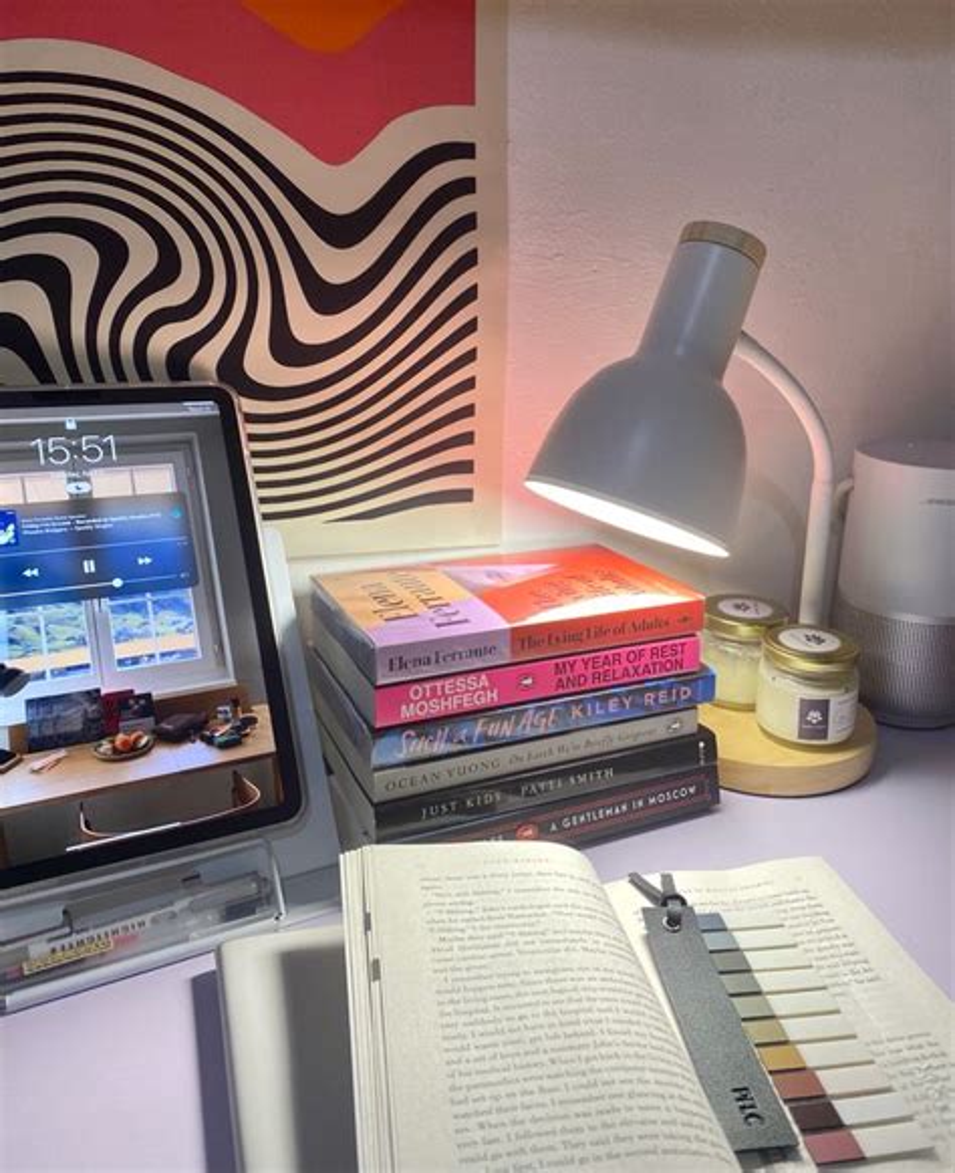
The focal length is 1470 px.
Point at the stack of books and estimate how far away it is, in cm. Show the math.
Location: (510, 696)
Endpoints: (313, 692), (708, 700)
Size in the image = sqrt((708 - 313)^2 + (700 - 692)^2) = 395 px
Real size ≈ 21.6 cm
Depth = focal length * real size / size in the image = 1470 * 21.6 / 395 = 80.4 cm
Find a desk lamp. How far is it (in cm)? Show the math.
Location: (694, 452)
Endpoints: (686, 226), (778, 791)
Size in the image = sqrt((778 - 686)^2 + (791 - 226)^2) = 572 px
Real size ≈ 29.6 cm
Depth = focal length * real size / size in the image = 1470 * 29.6 / 572 = 76.1 cm
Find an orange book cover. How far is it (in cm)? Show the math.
Location: (498, 611)
Endpoints: (317, 619), (700, 595)
Size in the image = sqrt((700 - 317)^2 + (619 - 595)^2) = 384 px
Real size ≈ 21.3 cm
Depth = focal length * real size / size in the image = 1470 * 21.3 / 384 = 81.5 cm
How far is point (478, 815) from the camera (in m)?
0.788
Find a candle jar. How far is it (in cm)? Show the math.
Location: (808, 686)
Endpoints: (804, 625), (808, 744)
Size in the image = sqrt((808 - 804)^2 + (744 - 625)^2) = 119 px
Real size ≈ 7.0 cm
Depth = focal length * real size / size in the image = 1470 * 7.0 / 119 = 86.5 cm
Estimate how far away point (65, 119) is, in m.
0.772
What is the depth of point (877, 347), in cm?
99.5
